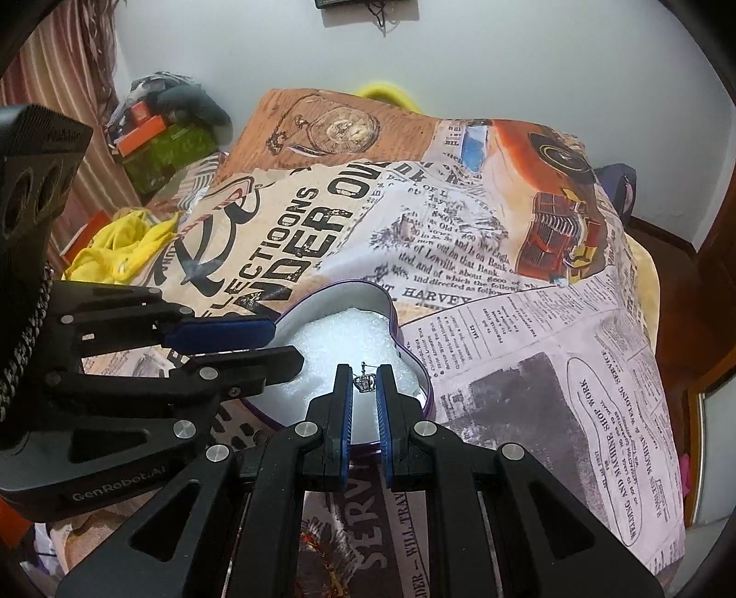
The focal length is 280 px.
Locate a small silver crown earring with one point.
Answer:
(365,382)

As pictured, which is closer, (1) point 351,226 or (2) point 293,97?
(1) point 351,226

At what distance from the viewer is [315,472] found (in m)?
0.066

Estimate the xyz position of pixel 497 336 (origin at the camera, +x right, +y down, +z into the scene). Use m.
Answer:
(0.087, 0.020, 0.163)

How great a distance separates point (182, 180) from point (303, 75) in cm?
75.1

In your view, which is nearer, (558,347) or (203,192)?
(558,347)

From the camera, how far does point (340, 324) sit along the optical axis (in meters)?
0.171

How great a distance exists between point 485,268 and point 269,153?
0.425m

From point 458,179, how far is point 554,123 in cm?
104.9

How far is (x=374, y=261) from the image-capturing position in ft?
0.683

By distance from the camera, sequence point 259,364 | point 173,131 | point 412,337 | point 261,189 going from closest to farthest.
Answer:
point 259,364, point 412,337, point 261,189, point 173,131

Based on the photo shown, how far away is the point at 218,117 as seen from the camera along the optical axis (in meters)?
1.215

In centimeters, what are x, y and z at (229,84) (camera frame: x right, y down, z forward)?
(-70.4, -119.8, 108.8)

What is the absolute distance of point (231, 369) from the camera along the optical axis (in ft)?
0.336

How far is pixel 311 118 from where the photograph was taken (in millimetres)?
459

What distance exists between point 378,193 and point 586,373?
23.2cm

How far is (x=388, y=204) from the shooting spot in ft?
0.813

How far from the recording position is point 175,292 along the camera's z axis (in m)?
0.220
